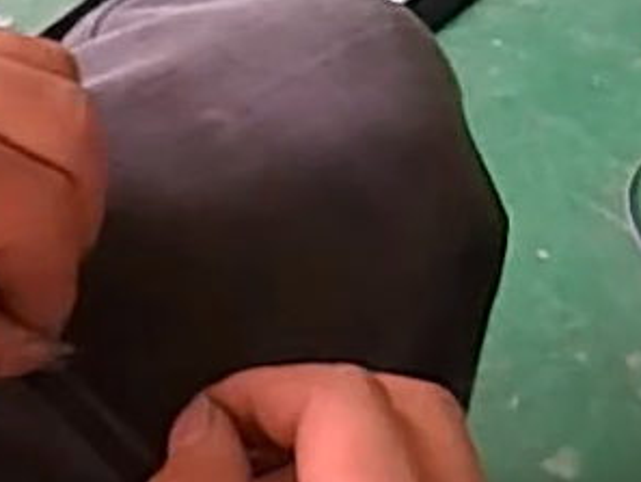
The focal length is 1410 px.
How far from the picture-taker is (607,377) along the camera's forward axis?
1.026 meters

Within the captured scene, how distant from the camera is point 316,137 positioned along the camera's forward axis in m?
0.406

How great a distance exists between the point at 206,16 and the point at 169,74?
0.031m

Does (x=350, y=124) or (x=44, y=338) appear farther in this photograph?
(x=350, y=124)

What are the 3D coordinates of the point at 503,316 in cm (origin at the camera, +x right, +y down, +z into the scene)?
(13.7, 5.7, 104.9)

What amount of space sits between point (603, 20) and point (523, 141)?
0.135 meters

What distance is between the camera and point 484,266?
447 mm

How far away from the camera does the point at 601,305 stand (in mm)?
1049

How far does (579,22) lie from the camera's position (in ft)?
3.785

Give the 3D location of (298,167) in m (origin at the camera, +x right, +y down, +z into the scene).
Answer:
(-0.006, -0.021, 0.404)

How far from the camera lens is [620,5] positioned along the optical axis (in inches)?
45.53

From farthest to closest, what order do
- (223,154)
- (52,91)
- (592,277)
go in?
(592,277) > (223,154) > (52,91)

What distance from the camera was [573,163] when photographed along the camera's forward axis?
3.593 feet

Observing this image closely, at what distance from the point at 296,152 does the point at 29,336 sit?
0.313 ft

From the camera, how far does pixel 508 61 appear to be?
1142mm

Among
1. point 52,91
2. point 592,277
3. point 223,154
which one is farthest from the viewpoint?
point 592,277

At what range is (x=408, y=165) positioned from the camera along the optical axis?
0.412 meters

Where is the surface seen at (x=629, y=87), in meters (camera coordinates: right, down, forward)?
(0.248, -0.124, 1.119)

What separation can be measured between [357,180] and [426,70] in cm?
5.1

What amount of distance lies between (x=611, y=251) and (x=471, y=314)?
64.7cm

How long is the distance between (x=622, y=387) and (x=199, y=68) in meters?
0.678

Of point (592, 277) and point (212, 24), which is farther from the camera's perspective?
point (592, 277)

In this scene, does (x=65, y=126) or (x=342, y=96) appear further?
(x=342, y=96)
